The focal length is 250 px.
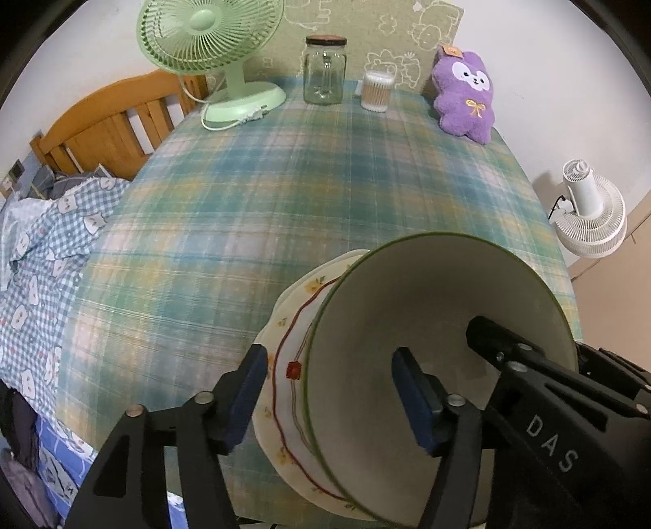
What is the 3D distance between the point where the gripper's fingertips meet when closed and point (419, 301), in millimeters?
54

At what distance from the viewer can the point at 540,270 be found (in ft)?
0.84

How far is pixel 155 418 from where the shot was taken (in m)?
0.06

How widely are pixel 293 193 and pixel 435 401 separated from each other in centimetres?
25.7

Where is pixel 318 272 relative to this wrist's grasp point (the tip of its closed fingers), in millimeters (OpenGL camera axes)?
(-7, 43, -56)

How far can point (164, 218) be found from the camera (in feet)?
0.82

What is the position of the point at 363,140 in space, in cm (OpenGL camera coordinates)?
(5.4, 21.6, -33.2)

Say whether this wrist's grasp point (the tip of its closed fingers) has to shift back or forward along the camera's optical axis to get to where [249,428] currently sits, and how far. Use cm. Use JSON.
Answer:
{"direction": "forward", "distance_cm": 3.8}

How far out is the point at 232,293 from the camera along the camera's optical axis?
217 millimetres

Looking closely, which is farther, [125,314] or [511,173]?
[511,173]

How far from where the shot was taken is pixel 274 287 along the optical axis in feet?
0.73

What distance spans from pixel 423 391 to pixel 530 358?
0.04 meters

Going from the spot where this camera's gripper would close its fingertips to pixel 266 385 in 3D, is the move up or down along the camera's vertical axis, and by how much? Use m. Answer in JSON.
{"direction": "down", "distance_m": 0.030}

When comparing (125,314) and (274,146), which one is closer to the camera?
(125,314)

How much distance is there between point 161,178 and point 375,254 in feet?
1.15

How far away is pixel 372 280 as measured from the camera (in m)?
0.10

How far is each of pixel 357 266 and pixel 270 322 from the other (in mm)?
95

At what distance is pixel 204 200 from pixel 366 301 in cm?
25.3

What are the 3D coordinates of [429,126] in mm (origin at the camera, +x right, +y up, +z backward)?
(191, 296, -377)

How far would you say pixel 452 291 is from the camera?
0.12m

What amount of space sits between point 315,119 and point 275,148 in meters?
0.11

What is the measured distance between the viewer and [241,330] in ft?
0.67

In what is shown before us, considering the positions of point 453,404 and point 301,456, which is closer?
point 453,404

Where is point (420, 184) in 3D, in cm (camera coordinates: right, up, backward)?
(12.3, 13.2, -29.7)

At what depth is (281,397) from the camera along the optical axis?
139 mm

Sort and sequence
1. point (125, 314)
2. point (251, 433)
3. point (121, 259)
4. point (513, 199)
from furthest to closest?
point (513, 199), point (121, 259), point (125, 314), point (251, 433)

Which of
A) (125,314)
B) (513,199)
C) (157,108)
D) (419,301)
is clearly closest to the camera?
(419,301)
